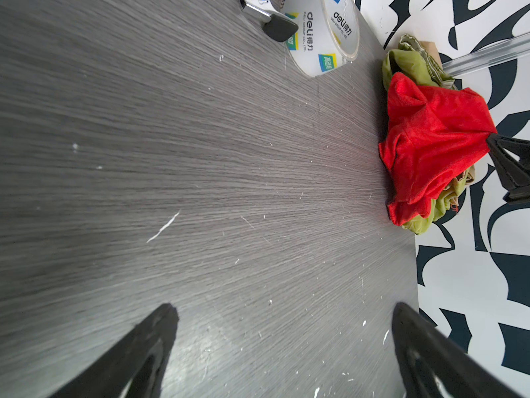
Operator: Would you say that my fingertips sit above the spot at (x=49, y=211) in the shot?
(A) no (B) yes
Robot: A
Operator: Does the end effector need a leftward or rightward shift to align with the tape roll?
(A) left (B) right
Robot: B
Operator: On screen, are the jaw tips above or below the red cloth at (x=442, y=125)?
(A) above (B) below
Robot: B
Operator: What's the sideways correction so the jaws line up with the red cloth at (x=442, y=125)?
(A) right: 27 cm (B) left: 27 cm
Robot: A
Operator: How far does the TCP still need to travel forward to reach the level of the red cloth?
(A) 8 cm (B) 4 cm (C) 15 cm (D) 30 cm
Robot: D
